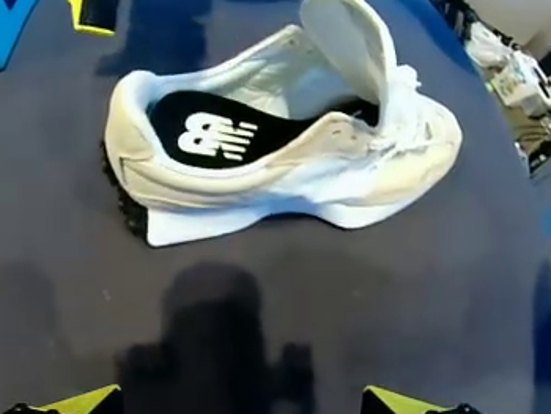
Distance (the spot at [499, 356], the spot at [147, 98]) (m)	0.368
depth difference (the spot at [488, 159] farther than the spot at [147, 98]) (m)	0.178
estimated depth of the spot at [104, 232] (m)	0.233
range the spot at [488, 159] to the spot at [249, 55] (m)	0.311
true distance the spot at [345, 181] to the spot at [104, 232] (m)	0.181
